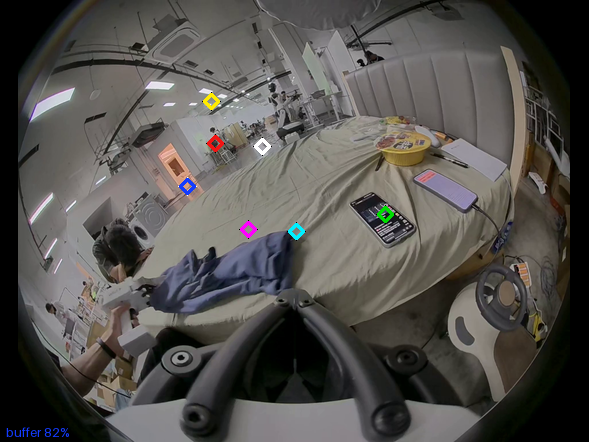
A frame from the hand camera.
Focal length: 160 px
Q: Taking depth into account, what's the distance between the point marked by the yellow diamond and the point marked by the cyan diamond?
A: about 8.3 meters
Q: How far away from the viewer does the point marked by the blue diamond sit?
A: about 6.3 meters
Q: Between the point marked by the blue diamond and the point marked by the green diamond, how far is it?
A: about 7.9 meters
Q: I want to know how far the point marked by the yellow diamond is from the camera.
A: about 5.4 meters
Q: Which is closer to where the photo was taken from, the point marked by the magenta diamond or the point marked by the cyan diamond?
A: the point marked by the cyan diamond
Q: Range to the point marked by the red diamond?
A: about 5.4 meters
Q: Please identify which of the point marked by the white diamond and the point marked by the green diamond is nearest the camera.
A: the point marked by the green diamond
